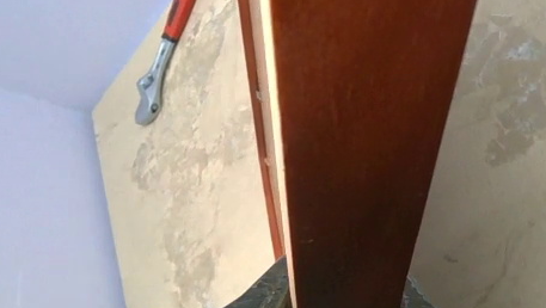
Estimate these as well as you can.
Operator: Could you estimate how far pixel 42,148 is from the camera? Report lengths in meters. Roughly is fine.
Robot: Approximately 0.82 m
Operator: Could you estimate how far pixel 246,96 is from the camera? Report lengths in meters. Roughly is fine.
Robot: Approximately 0.61 m
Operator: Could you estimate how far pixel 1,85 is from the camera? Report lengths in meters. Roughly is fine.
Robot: Approximately 0.85 m
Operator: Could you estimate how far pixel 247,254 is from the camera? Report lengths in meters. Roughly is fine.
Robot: Approximately 0.55 m
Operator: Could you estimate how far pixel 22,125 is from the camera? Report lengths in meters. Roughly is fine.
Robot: Approximately 0.83 m
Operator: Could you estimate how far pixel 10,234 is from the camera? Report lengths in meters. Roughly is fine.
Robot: Approximately 0.70 m
